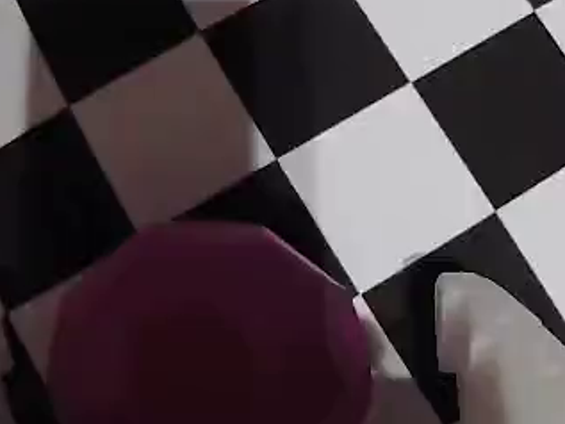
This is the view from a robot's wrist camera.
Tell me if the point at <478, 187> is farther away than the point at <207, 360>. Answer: yep
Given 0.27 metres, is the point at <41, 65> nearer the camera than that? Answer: yep
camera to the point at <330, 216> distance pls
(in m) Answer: 0.123
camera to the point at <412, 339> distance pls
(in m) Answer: 0.120
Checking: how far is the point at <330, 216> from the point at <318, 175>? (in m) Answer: 0.006
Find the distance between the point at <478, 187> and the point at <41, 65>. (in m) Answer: 0.060
